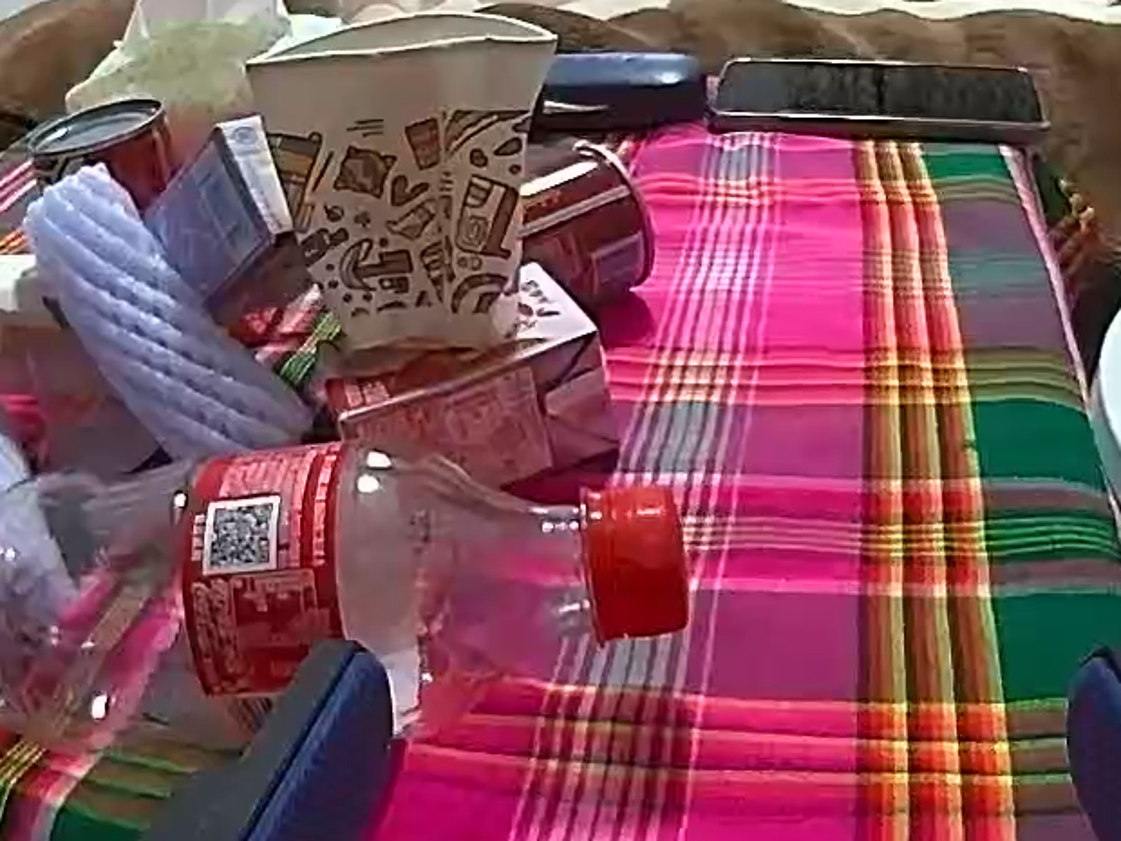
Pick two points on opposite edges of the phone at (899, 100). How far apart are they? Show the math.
Physical span ≈ 15.8 cm
Opposite edges: (713, 93), (1042, 106)
Span in the image = √((1042 - 713)² + (106 - 93)²) = 329 px
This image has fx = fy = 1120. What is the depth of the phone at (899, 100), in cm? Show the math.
Distance = focal length · physical span / span in the image = 1120 · 15.8 / 329 = 53.8 cm
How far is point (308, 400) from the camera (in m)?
0.275
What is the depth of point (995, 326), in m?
0.350
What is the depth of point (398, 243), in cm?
27.4
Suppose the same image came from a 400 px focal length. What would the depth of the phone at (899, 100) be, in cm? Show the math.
Distance = focal length · physical span / span in the image = 400 · 15.8 / 329 = 19.2 cm
